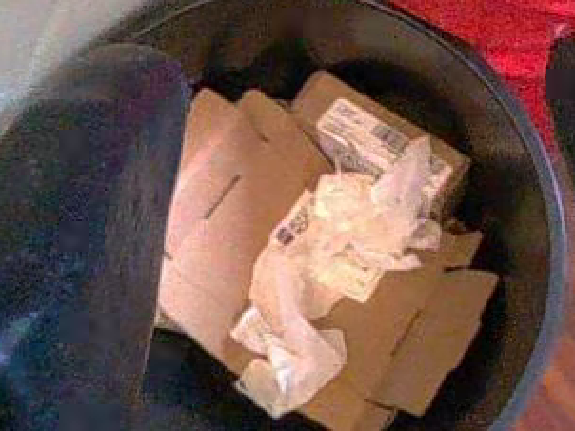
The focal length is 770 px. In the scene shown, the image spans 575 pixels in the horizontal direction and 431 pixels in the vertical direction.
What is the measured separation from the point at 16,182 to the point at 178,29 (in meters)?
0.389

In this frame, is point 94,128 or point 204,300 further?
point 204,300

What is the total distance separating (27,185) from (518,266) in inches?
16.37

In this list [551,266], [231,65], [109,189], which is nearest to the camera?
[109,189]

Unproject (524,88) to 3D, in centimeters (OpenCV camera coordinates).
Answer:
(13.2, -7.0, 41.4)

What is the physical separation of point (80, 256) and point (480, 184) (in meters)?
0.450

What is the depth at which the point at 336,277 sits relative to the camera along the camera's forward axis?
21.63 inches

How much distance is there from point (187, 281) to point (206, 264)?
1.7 cm

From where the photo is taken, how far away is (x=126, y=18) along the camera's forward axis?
0.425m

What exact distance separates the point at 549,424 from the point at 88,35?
504 millimetres

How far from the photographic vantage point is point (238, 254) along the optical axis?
1.791 ft

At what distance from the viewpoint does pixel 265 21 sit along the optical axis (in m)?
0.454

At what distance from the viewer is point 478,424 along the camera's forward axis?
0.411m

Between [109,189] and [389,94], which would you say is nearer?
[109,189]

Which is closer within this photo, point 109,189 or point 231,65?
point 109,189

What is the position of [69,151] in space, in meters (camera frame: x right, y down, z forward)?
(-0.019, -0.006, 0.069)

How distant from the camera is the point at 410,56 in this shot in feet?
1.438

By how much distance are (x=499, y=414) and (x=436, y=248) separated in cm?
15.7

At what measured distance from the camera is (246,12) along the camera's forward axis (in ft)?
1.444

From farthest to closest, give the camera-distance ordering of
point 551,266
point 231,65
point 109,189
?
point 231,65 → point 551,266 → point 109,189

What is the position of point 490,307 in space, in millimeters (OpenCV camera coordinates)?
(127, 58, 482)

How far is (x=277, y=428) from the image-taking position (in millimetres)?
501

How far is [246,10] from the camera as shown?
1.435 feet
